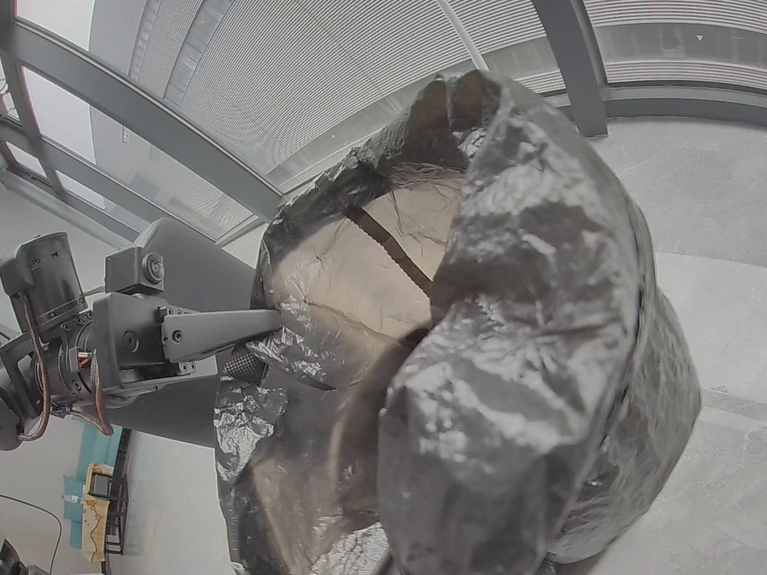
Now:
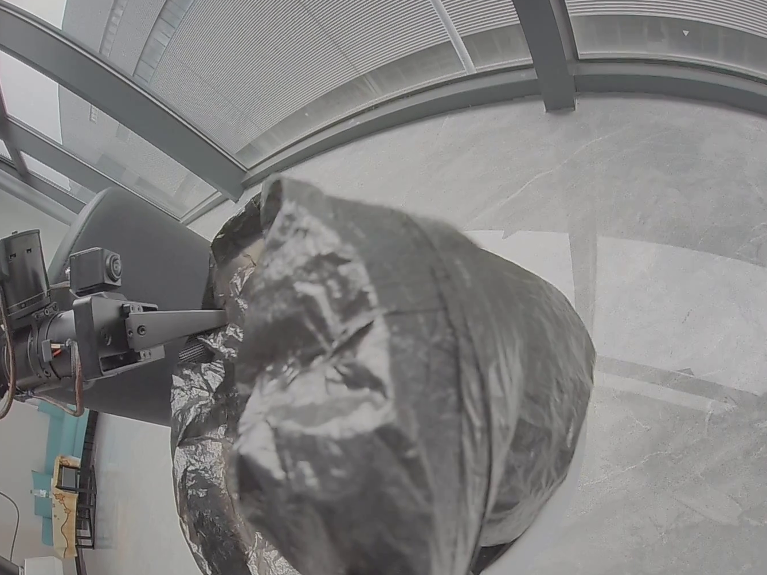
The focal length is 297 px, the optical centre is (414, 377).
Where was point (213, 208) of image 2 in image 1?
[249, 231]
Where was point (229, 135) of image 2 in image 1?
[259, 157]
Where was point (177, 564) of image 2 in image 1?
out of view
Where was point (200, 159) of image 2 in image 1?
[235, 183]
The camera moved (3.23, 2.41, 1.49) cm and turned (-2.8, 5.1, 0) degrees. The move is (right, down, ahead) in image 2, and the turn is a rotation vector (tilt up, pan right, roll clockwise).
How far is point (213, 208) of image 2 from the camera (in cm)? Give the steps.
Match in image 1: (249, 231)
Lens distortion: too large to triangulate
Depth ≈ 145.8 cm
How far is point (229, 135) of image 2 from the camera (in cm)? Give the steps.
Match in image 1: (259, 157)
Lens distortion: too large to triangulate
Depth ≈ 95.5 cm
